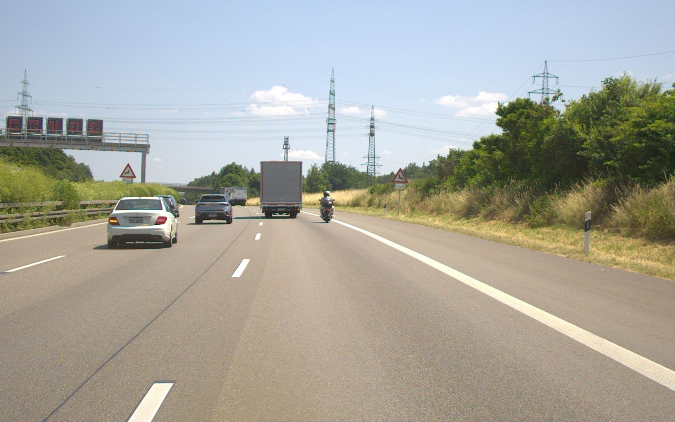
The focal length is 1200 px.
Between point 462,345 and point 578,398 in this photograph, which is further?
point 462,345

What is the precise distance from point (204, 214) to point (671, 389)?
49399 millimetres

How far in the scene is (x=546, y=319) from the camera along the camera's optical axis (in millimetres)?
14633

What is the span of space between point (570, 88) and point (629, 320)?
145 feet

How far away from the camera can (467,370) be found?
10444 millimetres

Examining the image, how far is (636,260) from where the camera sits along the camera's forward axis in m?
26.4

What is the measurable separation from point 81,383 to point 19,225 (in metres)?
35.1

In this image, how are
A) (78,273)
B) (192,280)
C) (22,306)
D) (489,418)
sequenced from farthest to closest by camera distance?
(78,273) > (192,280) > (22,306) > (489,418)

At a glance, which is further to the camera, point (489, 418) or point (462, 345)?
point (462, 345)

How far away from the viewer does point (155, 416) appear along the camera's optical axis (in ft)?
27.5

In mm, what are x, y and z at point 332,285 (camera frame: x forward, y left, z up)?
(19677, 53, -1274)

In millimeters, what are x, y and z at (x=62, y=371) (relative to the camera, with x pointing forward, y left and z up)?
(10199, 2311, -1385)

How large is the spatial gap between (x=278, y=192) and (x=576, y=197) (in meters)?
30.7

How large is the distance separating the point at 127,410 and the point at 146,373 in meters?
1.69

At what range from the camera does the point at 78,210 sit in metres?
56.7

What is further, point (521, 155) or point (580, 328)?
point (521, 155)

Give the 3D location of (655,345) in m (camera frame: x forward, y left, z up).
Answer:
(12.11, -3.22, -1.39)

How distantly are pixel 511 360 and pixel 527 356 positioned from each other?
42cm

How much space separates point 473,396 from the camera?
9.11 metres

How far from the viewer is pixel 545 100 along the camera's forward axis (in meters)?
61.9

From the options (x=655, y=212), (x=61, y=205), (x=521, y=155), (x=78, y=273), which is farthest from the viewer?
(x=521, y=155)

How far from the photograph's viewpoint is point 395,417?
8.21m

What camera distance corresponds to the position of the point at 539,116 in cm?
6175
